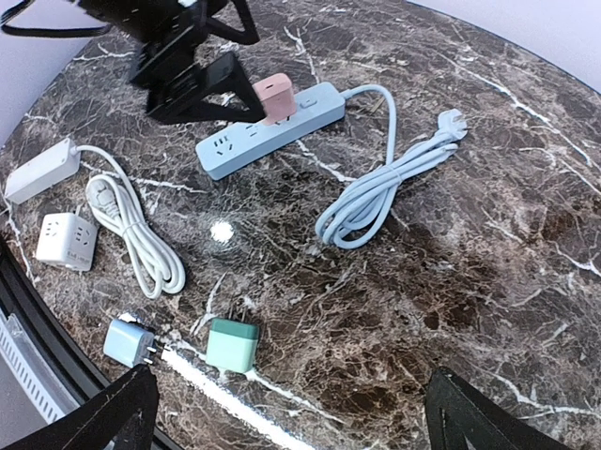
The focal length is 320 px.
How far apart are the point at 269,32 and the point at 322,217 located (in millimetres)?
343

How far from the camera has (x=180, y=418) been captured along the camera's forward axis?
0.269 metres

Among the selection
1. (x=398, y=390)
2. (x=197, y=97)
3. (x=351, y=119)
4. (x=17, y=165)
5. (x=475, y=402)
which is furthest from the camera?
(x=17, y=165)

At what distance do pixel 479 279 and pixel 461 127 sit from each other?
0.546 ft

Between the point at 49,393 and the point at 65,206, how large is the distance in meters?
0.258

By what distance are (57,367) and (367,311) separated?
37.5cm

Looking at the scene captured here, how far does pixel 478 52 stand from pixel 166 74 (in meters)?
0.445

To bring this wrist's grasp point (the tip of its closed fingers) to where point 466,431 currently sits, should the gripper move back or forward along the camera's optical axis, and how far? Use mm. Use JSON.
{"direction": "back", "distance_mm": 28}

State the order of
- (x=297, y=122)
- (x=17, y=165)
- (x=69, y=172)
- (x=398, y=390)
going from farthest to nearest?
1. (x=17, y=165)
2. (x=69, y=172)
3. (x=297, y=122)
4. (x=398, y=390)

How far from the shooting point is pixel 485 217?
11.72 inches

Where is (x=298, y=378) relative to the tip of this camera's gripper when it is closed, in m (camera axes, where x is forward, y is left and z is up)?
(0.178, -0.005, -0.087)

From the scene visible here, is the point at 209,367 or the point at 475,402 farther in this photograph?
the point at 209,367

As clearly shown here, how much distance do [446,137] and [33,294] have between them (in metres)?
0.555

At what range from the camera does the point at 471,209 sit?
0.993 feet

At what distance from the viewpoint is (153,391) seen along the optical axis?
9.2 centimetres

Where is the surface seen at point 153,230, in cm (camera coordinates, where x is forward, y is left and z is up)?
(34.6, 15.9, -0.5)

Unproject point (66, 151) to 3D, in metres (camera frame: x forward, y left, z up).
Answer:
(0.379, 0.327, 0.108)

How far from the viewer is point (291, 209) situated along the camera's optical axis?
331 millimetres

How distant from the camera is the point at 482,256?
0.933 ft

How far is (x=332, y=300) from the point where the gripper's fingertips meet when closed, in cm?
20.4

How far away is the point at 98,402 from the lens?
65 millimetres

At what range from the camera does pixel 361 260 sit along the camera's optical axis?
30.2 centimetres

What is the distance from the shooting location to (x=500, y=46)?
0.379 m

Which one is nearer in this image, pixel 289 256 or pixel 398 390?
pixel 398 390

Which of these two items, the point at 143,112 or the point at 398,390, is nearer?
the point at 398,390

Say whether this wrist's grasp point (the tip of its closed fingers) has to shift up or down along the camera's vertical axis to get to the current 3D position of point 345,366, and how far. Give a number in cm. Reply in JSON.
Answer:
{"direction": "down", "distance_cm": 7.5}

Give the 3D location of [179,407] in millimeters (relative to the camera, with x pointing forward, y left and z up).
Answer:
(274, 112, -182)
